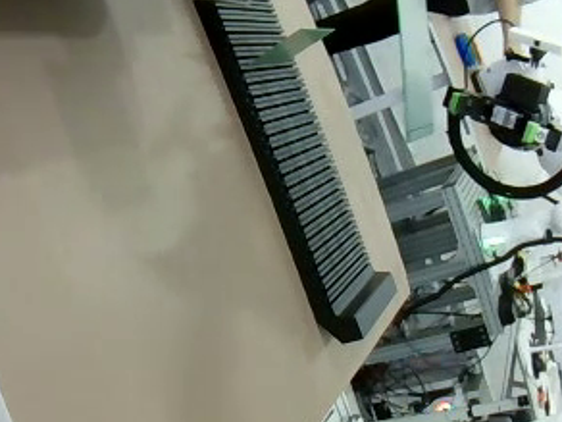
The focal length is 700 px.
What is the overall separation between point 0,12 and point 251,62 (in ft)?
1.198

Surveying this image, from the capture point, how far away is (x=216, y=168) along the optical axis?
0.714m

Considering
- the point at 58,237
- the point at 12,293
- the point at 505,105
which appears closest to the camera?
the point at 12,293

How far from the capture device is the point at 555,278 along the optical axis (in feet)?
8.692

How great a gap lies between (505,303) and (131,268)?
224.9cm

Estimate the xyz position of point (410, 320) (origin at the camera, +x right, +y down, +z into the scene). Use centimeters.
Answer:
(51.0, 41.3, 265.9)

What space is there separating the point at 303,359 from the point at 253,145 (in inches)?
9.71

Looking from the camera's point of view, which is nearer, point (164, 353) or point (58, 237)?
point (58, 237)

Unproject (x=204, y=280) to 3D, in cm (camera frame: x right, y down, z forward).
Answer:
(-6.8, 6.3, 62.9)

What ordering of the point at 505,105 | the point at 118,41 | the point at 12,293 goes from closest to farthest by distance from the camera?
the point at 12,293
the point at 118,41
the point at 505,105

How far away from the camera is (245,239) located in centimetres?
72.0

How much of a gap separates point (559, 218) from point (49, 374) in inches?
98.27

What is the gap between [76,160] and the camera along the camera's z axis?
1.717 feet

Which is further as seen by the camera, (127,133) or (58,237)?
(127,133)

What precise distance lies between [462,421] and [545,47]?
7.428 ft

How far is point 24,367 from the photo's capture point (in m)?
0.413

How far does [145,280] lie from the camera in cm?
55.2

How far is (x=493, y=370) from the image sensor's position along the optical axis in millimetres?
2669

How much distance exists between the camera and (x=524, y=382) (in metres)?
2.543

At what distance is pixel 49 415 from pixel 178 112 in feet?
1.145

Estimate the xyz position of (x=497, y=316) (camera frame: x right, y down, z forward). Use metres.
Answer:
(0.815, 0.374, 2.506)

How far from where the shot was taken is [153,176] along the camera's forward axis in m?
0.608

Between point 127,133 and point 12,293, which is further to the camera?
point 127,133
